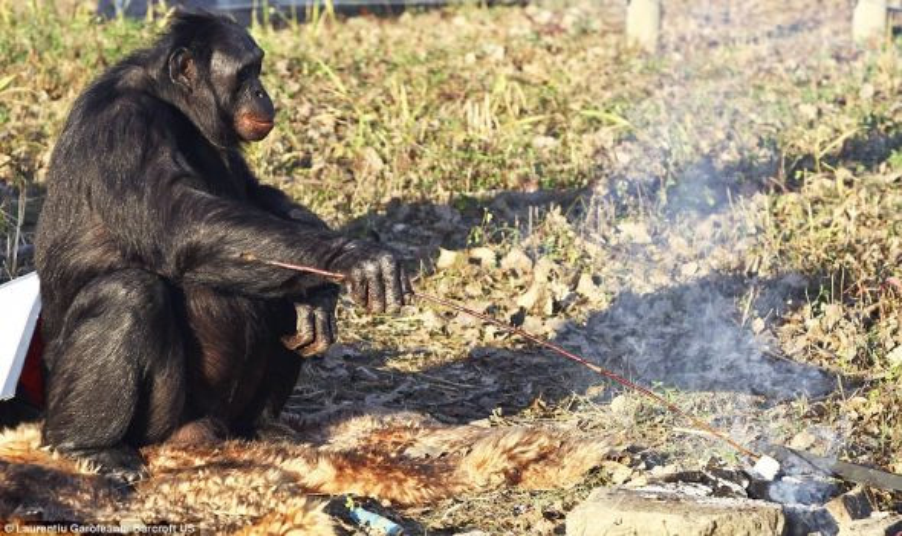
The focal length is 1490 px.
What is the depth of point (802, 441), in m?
5.621
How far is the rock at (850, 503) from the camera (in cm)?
489.5
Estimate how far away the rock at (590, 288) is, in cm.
722.7
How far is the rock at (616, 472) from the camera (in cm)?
524.6
